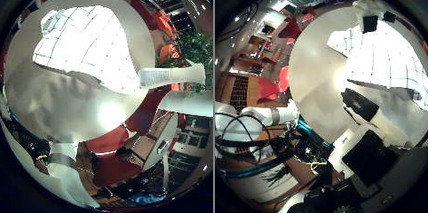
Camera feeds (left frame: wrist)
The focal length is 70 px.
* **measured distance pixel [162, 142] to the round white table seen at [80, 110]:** 981 millimetres
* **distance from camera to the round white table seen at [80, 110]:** 226 millimetres
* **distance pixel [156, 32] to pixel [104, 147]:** 4160 millimetres
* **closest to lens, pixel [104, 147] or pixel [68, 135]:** pixel [68, 135]
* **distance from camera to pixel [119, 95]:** 267 millimetres
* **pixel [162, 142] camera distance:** 650 millimetres
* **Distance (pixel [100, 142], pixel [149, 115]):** 621 millimetres
